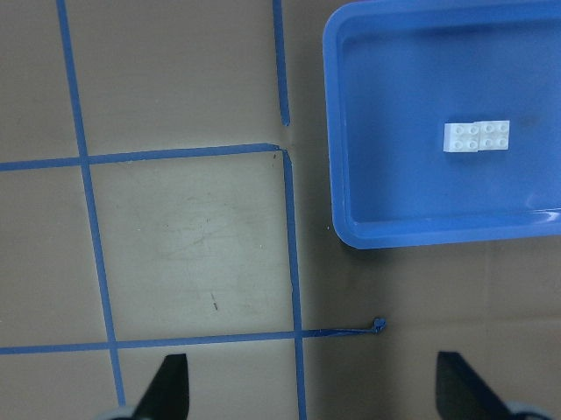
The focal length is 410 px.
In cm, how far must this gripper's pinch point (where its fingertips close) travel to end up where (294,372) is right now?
40.0

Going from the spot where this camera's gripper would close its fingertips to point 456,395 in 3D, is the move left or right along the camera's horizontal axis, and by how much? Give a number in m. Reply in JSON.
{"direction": "right", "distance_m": 0.042}

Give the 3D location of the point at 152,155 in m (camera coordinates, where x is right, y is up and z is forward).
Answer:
(-0.154, 0.067, 0.483)

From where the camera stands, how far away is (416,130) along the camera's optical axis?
47.3cm

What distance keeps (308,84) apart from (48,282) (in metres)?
0.404

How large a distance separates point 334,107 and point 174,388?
366 millimetres

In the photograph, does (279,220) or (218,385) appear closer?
(279,220)

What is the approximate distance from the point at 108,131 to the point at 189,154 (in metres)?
0.099

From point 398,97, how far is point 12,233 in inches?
19.44

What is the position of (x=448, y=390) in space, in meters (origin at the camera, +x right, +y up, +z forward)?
(0.055, -0.059, 0.134)

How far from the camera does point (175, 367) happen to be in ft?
0.436

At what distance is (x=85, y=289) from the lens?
0.513 m

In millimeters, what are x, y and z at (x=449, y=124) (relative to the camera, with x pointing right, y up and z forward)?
(186, 98, 456)

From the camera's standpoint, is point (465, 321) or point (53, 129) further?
point (465, 321)

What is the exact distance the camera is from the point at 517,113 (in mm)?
468

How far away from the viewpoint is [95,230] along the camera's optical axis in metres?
0.500

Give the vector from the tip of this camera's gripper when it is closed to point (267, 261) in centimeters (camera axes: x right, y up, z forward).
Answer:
(-3.1, -0.4, 34.4)

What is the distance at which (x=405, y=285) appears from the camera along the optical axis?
0.508 m

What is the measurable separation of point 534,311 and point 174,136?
0.495 metres

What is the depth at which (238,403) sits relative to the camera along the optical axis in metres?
0.539

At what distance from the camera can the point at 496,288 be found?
1.664 feet

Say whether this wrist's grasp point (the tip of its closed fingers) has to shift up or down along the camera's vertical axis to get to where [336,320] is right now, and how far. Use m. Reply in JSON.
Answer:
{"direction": "down", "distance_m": 0.081}

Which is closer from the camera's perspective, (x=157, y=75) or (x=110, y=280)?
(x=157, y=75)

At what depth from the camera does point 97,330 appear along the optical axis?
52.3 centimetres

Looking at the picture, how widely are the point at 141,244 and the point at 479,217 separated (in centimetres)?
41.2
